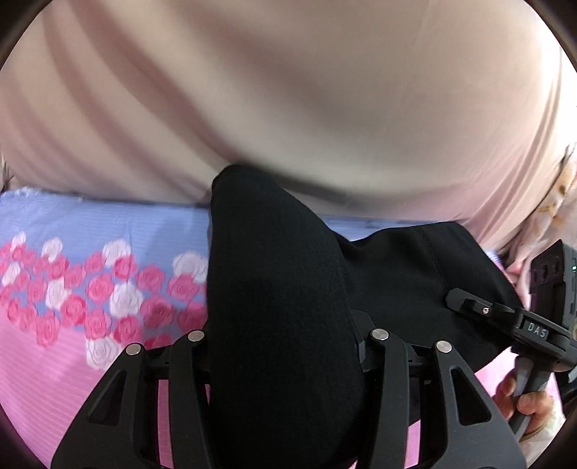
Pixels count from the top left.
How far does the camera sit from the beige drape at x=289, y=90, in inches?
5.2 in, roughly.

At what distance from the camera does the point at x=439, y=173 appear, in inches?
Maybe 8.5 in.

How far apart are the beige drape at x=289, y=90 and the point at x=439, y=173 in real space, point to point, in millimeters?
They're about 203 mm apart.

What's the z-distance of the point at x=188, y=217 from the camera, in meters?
0.253 m.

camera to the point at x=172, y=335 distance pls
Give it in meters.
Its depth is about 0.146 m.

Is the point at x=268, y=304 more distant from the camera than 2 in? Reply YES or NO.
YES.

